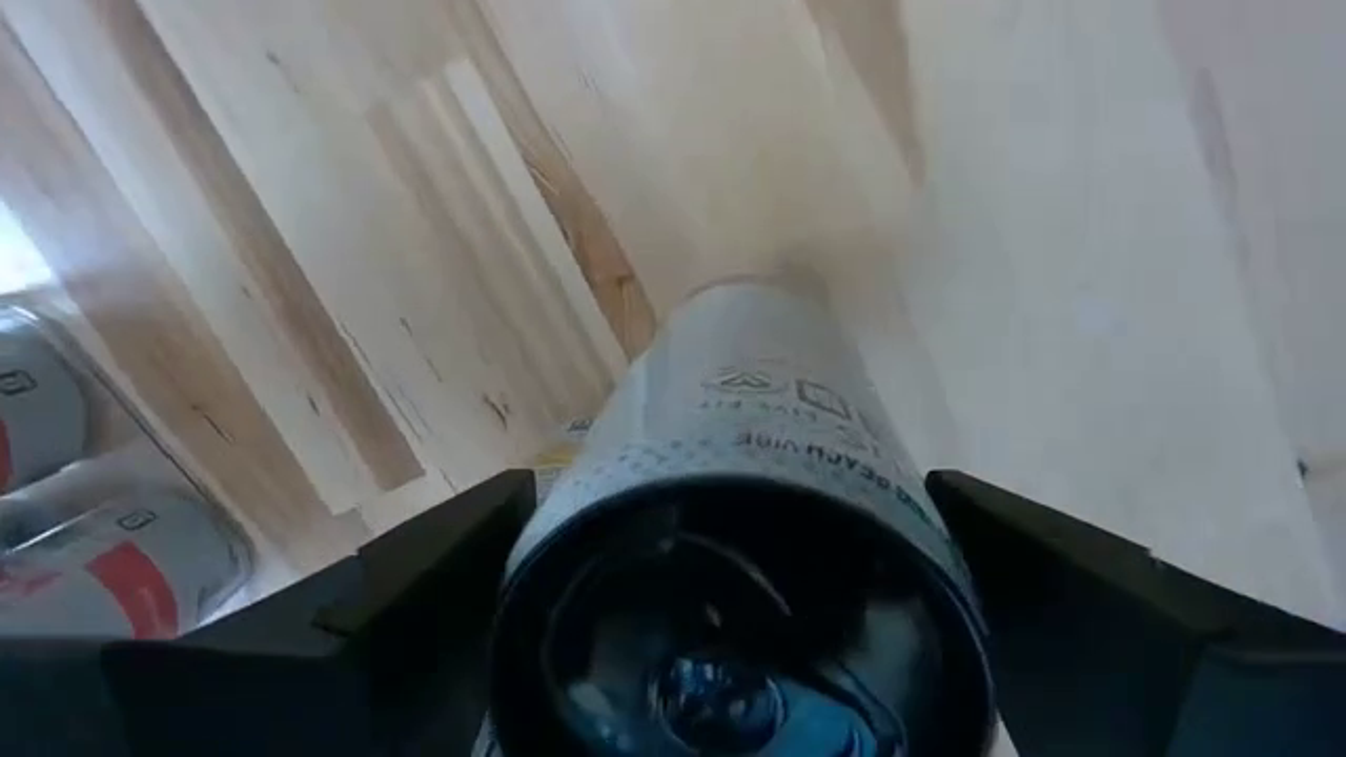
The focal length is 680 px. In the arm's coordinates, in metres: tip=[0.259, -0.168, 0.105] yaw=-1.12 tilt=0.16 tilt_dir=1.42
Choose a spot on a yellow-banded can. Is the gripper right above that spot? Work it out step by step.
Yellow-banded can: at (737, 612)
Where the gripper would land: (740, 502)
Gap right in the image ~ 0.001 m
Gap up in the image ~ 0.005 m, after correcting for the viewing angle (in raw pixels, the point is below the landing spot)
Image right, in the arm's axes = (cos(yaw), sin(yaw)) = (cos(-1.12), sin(-1.12)) = (0.436, -0.900)
Image up, in the arm's axes = (-sin(yaw), cos(yaw)) = (0.900, 0.436)
Move = gap right * image right + gap up * image up = 0.001 * (0.436, -0.900) + 0.005 * (0.900, 0.436) = (0.005, 0.001) m
New position = tip + move = (0.259, -0.168) + (0.005, 0.001) = (0.264, -0.167) m
Length of the move = sqrt(0.005**2 + 0.001**2) = 0.005 m
Lined up (within 0.02 m)? 0.005 < 0.02, so yes
